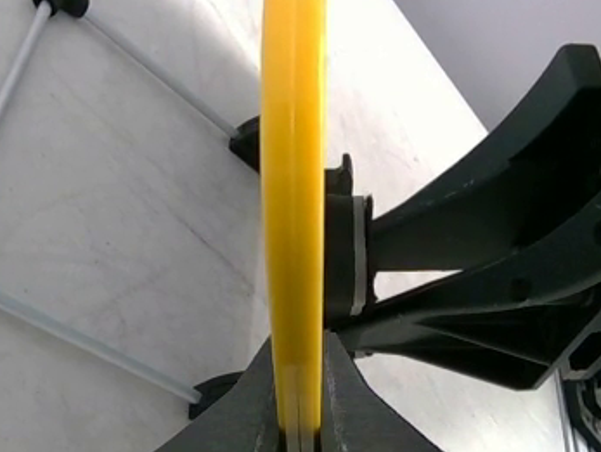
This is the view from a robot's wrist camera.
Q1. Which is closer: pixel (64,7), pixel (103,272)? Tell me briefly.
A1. pixel (103,272)

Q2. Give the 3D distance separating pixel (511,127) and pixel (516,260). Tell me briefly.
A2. Approximately 49 mm.

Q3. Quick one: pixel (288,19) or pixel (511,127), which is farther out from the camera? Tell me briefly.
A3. Pixel (511,127), by depth.

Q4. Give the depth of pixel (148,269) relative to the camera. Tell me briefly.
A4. About 262 mm.

